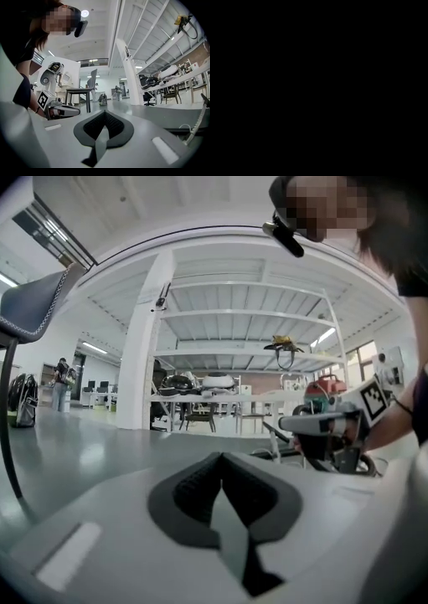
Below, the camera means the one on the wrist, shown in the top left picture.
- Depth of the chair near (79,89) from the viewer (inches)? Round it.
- about 25 inches
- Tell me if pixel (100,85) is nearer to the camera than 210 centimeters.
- no
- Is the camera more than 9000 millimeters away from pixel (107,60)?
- no
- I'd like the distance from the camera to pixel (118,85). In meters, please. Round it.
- about 4.89 meters
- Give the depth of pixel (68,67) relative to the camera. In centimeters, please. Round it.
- about 216 centimeters
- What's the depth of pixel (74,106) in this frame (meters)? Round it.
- about 1.67 meters
